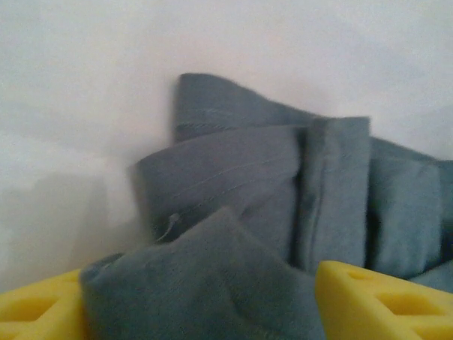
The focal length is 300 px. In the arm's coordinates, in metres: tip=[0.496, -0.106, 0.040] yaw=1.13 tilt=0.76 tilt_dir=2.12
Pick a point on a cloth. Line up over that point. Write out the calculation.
Cloth: pixel (313, 190)
Spot straight below the gripper: (218, 276)
Gap right in the picture ≈ 0.047 m
Gap up in the picture ≈ 0.030 m
Picture right, in the arm's axes = (cos(yaw), sin(yaw)) = (cos(1.13), sin(1.13)) = (0.427, 0.904)
Picture up, in the arm's axes = (-sin(yaw), cos(yaw)) = (-0.904, 0.427)
Move = gap right * picture right + gap up * picture up = 0.047 * (0.427, 0.904) + 0.030 * (-0.904, 0.427) = (-0.007, 0.055) m
Goal = tip + move = (0.496, -0.106) + (-0.007, 0.055) = (0.489, -0.051) m
Length of the move = sqrt((-0.007)^2 + 0.055^2) = 0.055 m
Already lined up (within 0.02 m)? 0.055 >= 0.02, so no
